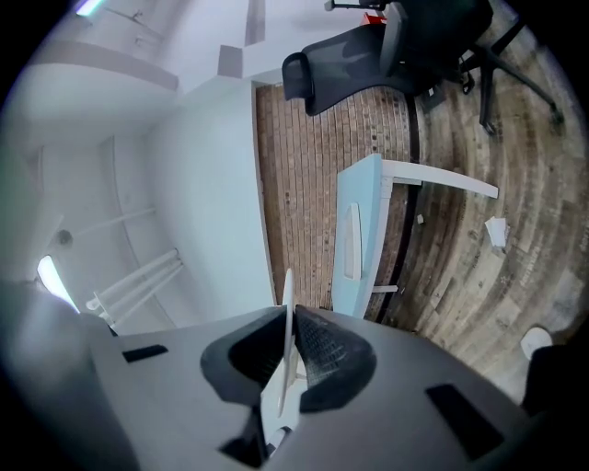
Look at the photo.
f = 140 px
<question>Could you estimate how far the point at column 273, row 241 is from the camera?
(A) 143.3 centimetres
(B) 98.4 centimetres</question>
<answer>A</answer>
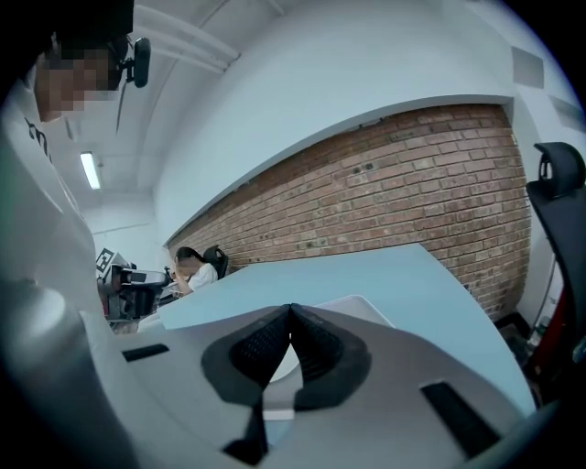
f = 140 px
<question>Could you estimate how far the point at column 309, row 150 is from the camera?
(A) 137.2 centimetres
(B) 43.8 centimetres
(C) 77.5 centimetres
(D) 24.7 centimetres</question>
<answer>C</answer>
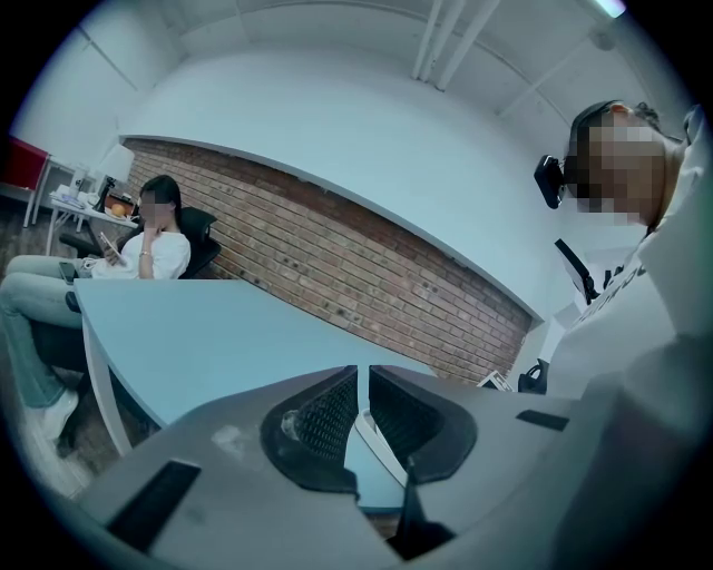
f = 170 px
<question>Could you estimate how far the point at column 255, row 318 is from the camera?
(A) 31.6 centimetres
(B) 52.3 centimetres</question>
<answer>B</answer>
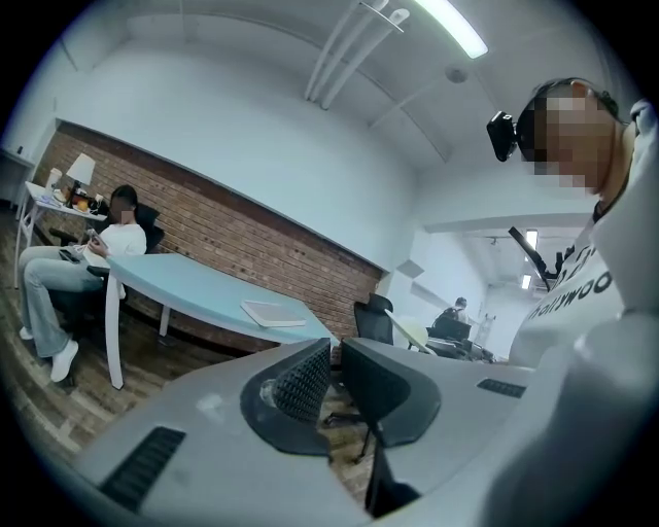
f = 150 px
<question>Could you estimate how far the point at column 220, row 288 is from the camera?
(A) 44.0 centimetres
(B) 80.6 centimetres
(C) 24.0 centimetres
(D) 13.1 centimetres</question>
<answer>B</answer>
